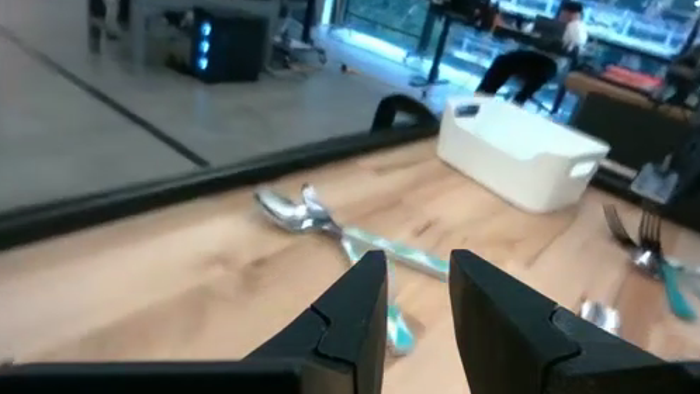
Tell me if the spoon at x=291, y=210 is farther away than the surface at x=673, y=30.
no

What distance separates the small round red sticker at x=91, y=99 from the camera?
no small round red sticker in this image

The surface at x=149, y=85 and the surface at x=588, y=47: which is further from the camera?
the surface at x=588, y=47

